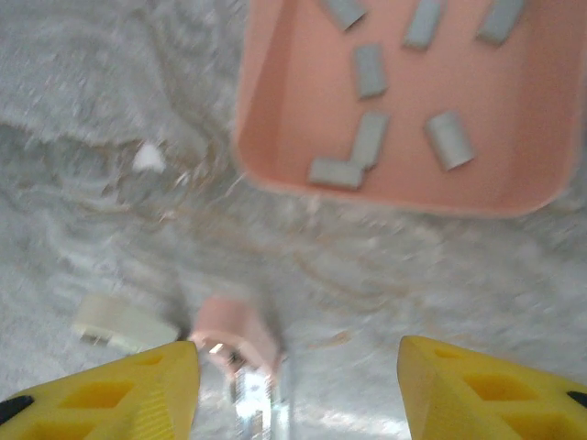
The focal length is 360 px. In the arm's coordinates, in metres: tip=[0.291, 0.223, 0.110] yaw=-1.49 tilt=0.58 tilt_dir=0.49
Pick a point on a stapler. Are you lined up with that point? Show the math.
Stapler: pixel (237, 332)
Spot straight below the gripper: (344, 303)
Error right in the image ~ -0.032 m
Error up in the image ~ -0.002 m
Image right, in the arm's axes = (cos(yaw), sin(yaw)) = (cos(-1.49), sin(-1.49)) = (0.081, -0.997)
Image up, in the arm's axes = (-sin(yaw), cos(yaw)) = (0.997, 0.081)
Move = error right * image right + error up * image up = -0.032 * (0.081, -0.997) + (-0.002) * (0.997, 0.081) = (-0.005, 0.032) m
Target = tip + move = (0.291, 0.223) + (-0.005, 0.032) = (0.286, 0.255) m
Distance to move = sqrt((-0.005)**2 + 0.032**2) = 0.032 m
Lined up (within 0.02 m)? 0.032 >= 0.02, so no
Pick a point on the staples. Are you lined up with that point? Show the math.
Staples: pixel (371, 137)
Spot straight below the gripper: (344, 303)
Error right in the image ~ 0.017 m
Error up in the image ~ 0.083 m
Image right, in the arm's axes = (cos(yaw), sin(yaw)) = (cos(-1.49), sin(-1.49)) = (0.081, -0.997)
Image up, in the arm's axes = (-sin(yaw), cos(yaw)) = (0.997, 0.081)
Move = error right * image right + error up * image up = 0.017 * (0.081, -0.997) + 0.083 * (0.997, 0.081) = (0.084, -0.010) m
Target = tip + move = (0.291, 0.223) + (0.084, -0.010) = (0.375, 0.213) m
Distance to move = sqrt(0.084**2 + (-0.010)**2) = 0.085 m
Lined up (within 0.02 m)? 0.085 >= 0.02, so no
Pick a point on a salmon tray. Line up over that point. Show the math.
Salmon tray: pixel (275, 170)
Spot straight below the gripper: (344, 303)
Error right in the image ~ -0.034 m
Error up in the image ~ 0.071 m
Image right, in the arm's axes = (cos(yaw), sin(yaw)) = (cos(-1.49), sin(-1.49)) = (0.081, -0.997)
Image up, in the arm's axes = (-sin(yaw), cos(yaw)) = (0.997, 0.081)
Move = error right * image right + error up * image up = -0.034 * (0.081, -0.997) + 0.071 * (0.997, 0.081) = (0.068, 0.040) m
Target = tip + move = (0.291, 0.223) + (0.068, 0.040) = (0.359, 0.263) m
Distance to move = sqrt(0.068**2 + 0.040**2) = 0.079 m
Lined up already (within 0.02 m)? 0.079 >= 0.02, so no
